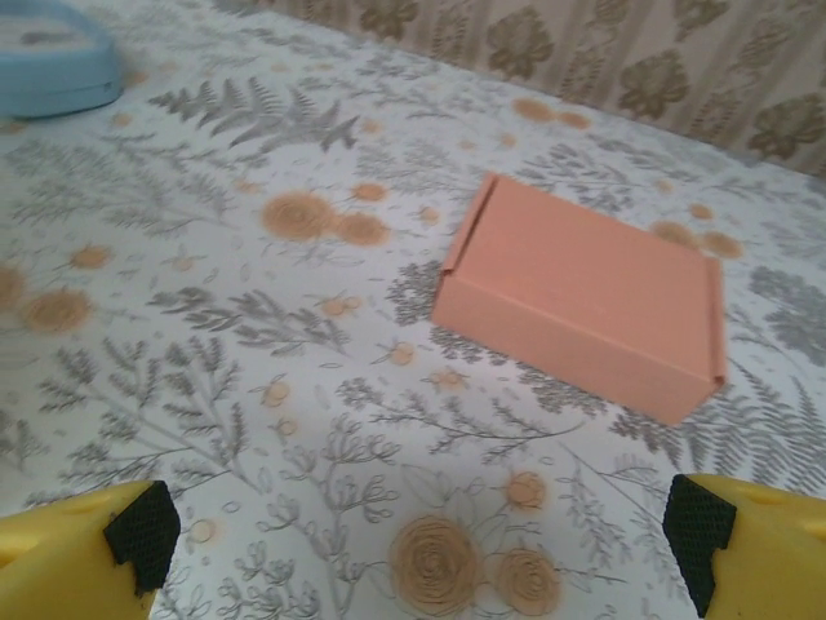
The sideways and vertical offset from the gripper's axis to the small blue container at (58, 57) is 0.23 m left and 0.08 m up.
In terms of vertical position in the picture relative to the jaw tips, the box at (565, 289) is further up.
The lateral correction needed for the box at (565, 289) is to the right.
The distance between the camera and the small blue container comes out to 0.32 m.
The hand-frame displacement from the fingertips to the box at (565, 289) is 0.08 m right, 0.03 m down and 0.18 m forward.
